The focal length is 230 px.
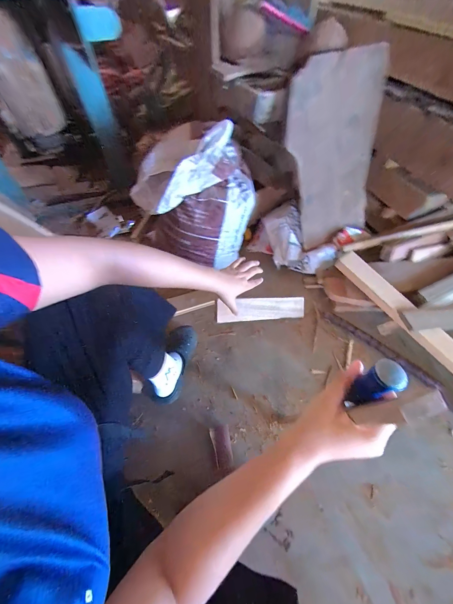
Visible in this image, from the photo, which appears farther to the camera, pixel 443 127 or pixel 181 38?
pixel 181 38

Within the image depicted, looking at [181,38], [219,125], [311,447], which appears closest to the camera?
[311,447]

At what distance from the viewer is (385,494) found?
1.808ft

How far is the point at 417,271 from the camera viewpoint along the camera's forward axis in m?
0.83

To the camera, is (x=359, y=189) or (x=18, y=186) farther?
(x=18, y=186)

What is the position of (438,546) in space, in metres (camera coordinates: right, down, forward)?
(0.481, 0.557, 0.500)

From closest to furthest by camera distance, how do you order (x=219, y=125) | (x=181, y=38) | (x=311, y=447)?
(x=311, y=447) → (x=219, y=125) → (x=181, y=38)

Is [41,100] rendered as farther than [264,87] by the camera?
Yes

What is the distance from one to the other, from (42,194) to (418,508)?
171.1 cm

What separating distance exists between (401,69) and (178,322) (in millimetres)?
1118

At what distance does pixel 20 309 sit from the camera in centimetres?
23.4

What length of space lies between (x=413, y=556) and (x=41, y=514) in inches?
30.13

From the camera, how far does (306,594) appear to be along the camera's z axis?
1.558 ft

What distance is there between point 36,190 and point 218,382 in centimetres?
116.7

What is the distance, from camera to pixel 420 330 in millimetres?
684

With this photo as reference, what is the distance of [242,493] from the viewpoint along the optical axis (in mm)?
265

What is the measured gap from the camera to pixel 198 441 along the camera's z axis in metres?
0.63

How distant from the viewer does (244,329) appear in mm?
835

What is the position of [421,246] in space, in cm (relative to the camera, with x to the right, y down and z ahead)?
(70.8, -19.7, 84.2)

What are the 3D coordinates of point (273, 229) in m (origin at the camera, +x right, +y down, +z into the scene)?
(0.195, -0.296, 0.976)

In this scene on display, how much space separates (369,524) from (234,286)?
647mm

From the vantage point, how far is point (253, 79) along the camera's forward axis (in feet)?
2.28

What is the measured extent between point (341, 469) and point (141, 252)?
2.422 ft
